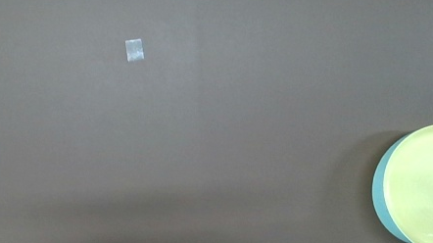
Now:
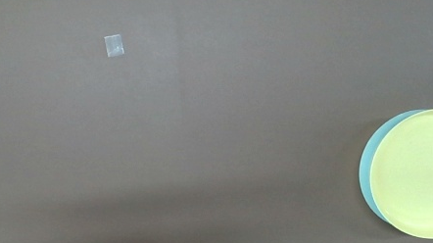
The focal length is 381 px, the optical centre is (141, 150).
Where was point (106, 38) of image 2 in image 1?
[127, 42]
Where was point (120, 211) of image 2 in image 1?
[132, 215]
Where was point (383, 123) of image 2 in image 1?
[398, 138]
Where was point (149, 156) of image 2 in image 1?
[164, 161]
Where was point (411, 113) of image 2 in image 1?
[428, 129]
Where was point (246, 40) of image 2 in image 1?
[266, 50]
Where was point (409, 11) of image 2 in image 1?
[429, 28]
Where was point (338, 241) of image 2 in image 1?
out of view
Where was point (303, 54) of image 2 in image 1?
[321, 66]
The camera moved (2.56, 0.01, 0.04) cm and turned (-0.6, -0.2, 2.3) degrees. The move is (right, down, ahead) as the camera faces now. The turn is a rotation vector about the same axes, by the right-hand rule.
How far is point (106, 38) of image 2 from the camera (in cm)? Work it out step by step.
Match in image 1: (127, 42)
Lens distortion: small
Corrected for the turn = (127, 42) rotated by (0.6, 0.2, -2.3) degrees = (124, 38)
Disparity in x = 124 - 106 = 18 px
Pixels from centre = 124 - 141 = -17 px
Depth = (focal length * move right - pixels from centre * move ahead) / disparity = (381 * 2.56 - (-17) * 0.04) / 18 = (975.36 - (-0.68)) / 18 = 976.04 / 18 = 54.2 cm
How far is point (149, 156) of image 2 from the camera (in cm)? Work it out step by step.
Match in image 1: (164, 161)
Lens distortion: small
Corrected for the turn = (164, 161) rotated by (0.6, 0.2, -2.3) degrees = (166, 156)
Disparity in x = 166 - 149 = 17 px
Pixels from centre = 166 - 141 = 25 px
Depth = (focal length * move right - pixels from centre * move ahead) / disparity = (381 * 2.56 - 25 * 0.04) / 17 = (975.36 - 1) / 17 = 974.36 / 17 = 57.3 cm
